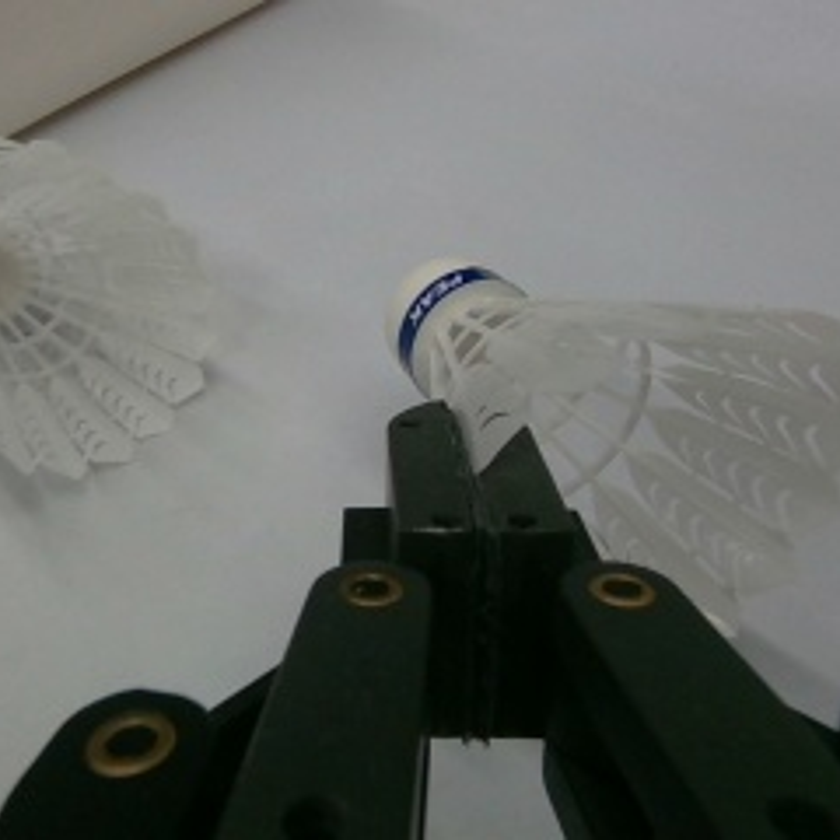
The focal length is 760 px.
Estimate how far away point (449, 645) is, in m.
0.080
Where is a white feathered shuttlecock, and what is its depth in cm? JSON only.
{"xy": [684, 404], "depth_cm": 12.6}
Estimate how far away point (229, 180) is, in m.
0.247
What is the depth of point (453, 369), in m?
0.121
